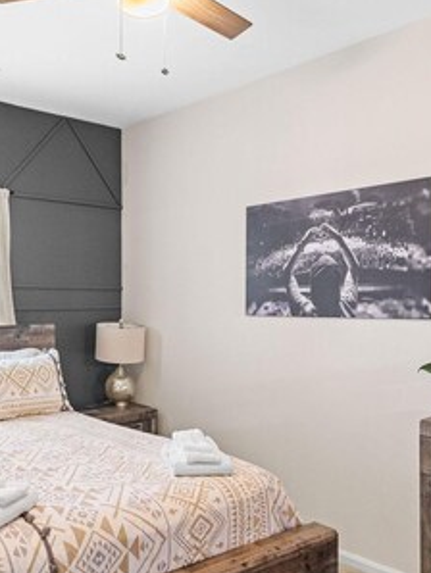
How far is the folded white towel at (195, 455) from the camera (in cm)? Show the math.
Edge pixels: (166, 458), (230, 458)
Physical span ≈ 26.6 cm
Span in the image = 230 − 166 = 64 px
Focal length ≈ 600 px
Distance from the camera = focal length × physical span / span in the image = 600 × 26.6 / 64 = 249.4 cm
